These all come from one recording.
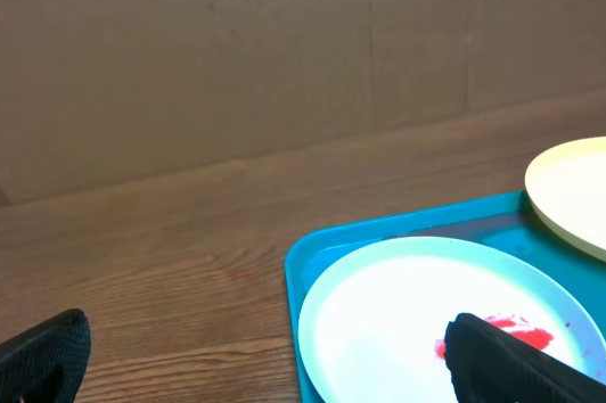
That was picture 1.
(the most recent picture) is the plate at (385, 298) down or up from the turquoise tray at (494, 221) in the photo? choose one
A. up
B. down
B
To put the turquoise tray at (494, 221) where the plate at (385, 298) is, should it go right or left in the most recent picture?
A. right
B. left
B
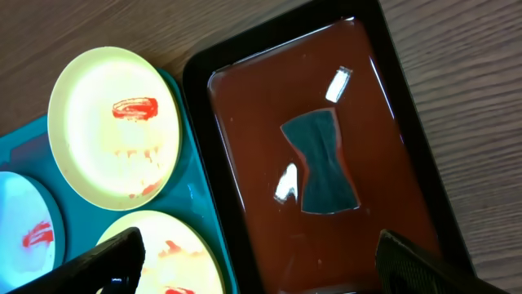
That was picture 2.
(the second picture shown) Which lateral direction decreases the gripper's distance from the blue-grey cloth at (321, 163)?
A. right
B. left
A
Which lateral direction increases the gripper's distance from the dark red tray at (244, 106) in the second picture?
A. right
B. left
A
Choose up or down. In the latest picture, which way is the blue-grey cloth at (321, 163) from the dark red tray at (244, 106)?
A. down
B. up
A
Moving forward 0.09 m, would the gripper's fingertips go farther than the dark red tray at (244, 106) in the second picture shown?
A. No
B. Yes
A
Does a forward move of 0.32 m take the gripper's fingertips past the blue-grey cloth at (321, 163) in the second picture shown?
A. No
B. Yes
B
